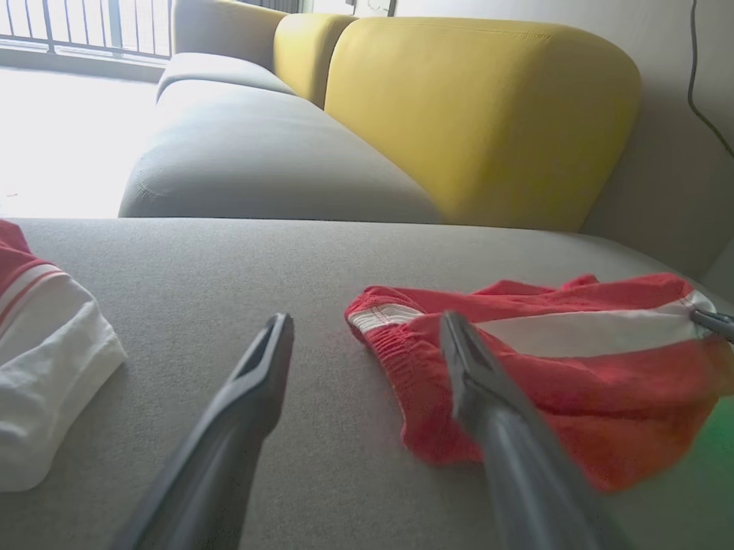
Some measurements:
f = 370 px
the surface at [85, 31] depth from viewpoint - 299.8 centimetres
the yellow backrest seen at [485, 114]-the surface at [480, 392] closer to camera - the surface at [480, 392]
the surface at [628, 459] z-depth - 21.9 centimetres
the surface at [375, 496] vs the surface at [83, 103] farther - the surface at [83, 103]
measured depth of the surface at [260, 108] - 105.6 centimetres
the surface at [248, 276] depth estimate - 32.0 centimetres
